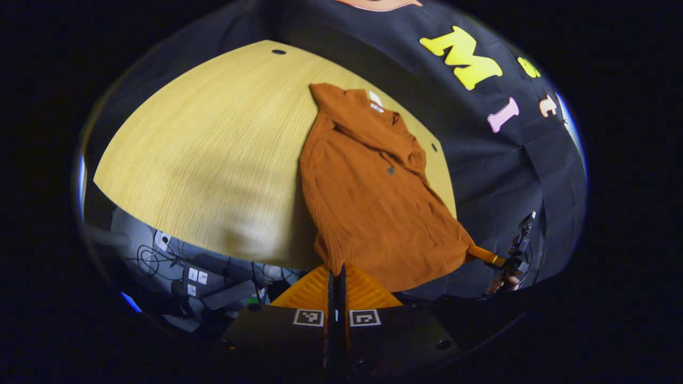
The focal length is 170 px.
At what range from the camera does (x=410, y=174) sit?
1.416 ft

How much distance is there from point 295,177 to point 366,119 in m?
0.26

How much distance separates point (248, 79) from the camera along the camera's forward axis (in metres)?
0.26

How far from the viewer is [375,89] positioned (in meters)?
0.58

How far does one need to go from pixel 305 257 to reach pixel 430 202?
0.37 metres

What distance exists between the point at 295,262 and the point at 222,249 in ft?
0.35

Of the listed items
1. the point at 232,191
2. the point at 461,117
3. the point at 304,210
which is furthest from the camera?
the point at 461,117

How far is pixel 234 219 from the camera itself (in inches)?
7.62

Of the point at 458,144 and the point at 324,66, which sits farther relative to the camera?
the point at 458,144

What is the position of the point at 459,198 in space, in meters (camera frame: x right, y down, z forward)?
(0.749, 0.018, 0.884)

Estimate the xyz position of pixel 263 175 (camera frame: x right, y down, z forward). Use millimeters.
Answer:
(-115, -35, 236)

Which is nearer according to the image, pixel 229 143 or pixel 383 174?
pixel 229 143

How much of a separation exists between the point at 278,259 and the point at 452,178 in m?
1.07

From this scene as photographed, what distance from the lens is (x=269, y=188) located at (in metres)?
0.24

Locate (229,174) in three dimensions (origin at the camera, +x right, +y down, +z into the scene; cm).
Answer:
(-15.8, -3.4, 20.5)

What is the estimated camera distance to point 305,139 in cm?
29.7

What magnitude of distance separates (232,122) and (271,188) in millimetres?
156

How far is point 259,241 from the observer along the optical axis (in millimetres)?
203

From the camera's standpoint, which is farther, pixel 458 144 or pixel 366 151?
pixel 458 144

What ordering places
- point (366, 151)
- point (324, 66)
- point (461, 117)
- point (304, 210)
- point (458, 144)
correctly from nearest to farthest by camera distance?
point (304, 210)
point (366, 151)
point (324, 66)
point (461, 117)
point (458, 144)

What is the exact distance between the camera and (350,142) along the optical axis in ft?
1.09

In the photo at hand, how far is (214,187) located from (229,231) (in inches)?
2.84

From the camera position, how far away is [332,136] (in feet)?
1.03
